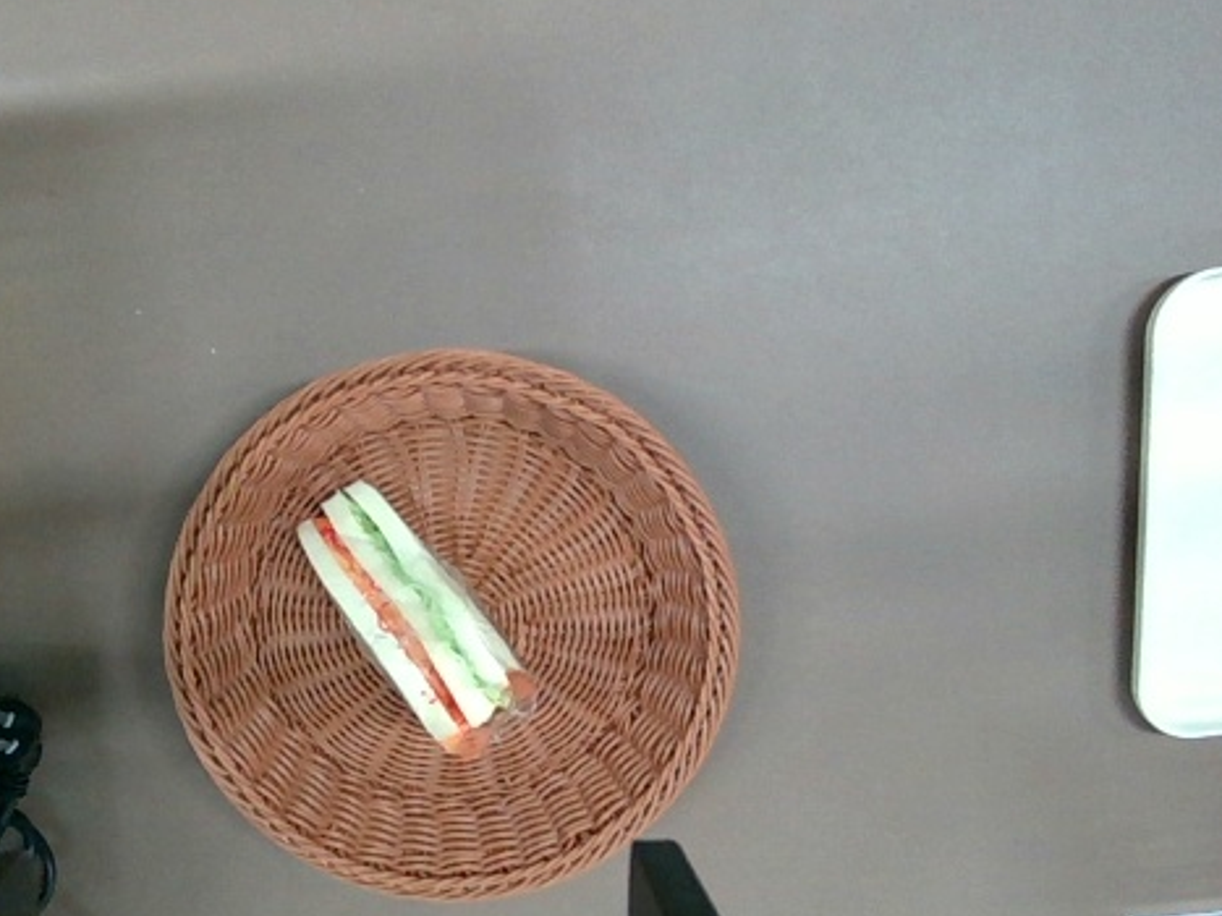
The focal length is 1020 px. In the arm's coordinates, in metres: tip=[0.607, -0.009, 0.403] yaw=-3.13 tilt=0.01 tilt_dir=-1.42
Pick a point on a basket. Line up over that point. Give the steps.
Basket: at (603, 739)
Going straight down, the gripper lands at: (447, 504)
Error right in the picture ≈ 0.085 m
Error up in the picture ≈ -0.135 m
Picture right, in the arm's axes = (cos(yaw), sin(yaw)) = (cos(-3.13), sin(-3.13)) = (-1.000, -0.012)
Picture up, in the arm's axes = (-sin(yaw), cos(yaw)) = (0.012, -1.000)
Move = error right · picture right + error up · picture up = 0.085 · (-1.000, -0.012) + (-0.135) · (0.012, -1.000) = (-0.087, 0.134) m
New position = tip + move = (0.607, -0.009) + (-0.087, 0.134) = (0.520, 0.125) m
Length of the move = √((-0.087)² + 0.134²) = 0.160 m
Lined up before the move (within 0.02 m)? 0.160 ≥ 0.02, so no
